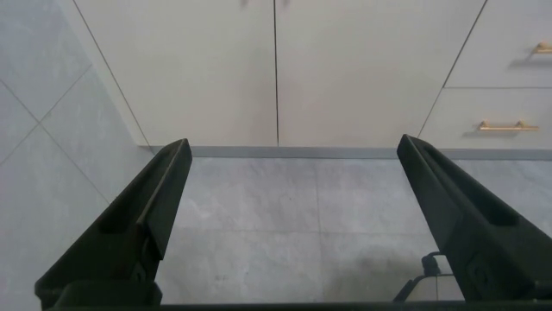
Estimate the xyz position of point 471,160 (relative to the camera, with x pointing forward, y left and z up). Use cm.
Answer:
(99.1, -70.3, -0.4)

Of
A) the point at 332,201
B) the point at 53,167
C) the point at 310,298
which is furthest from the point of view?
the point at 332,201

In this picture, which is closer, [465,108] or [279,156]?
[465,108]

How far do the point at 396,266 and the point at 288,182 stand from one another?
1.321 ft

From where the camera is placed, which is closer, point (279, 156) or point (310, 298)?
point (310, 298)

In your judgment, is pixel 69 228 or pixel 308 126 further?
pixel 308 126

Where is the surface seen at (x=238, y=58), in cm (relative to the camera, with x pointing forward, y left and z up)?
(65.4, 8.9, 23.7)

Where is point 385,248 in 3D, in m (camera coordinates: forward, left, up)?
(0.783, -0.310, -0.252)

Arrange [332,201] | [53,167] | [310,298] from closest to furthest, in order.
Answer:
[53,167]
[310,298]
[332,201]

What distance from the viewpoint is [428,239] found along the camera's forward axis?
79.9 cm

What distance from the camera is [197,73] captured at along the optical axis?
0.690 metres

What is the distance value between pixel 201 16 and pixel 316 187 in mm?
595

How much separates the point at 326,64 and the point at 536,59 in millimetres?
490

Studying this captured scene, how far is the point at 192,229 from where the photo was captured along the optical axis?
2.719 feet

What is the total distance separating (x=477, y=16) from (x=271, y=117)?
516mm

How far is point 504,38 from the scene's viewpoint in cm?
60.0

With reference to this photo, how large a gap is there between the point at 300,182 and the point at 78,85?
666 millimetres

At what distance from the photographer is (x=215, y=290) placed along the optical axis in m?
0.716

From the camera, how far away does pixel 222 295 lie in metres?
0.707

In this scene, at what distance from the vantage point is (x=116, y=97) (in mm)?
749

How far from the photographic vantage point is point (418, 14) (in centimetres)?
56.4

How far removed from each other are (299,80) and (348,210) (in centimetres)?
42.4

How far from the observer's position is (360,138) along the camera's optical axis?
33.28 inches
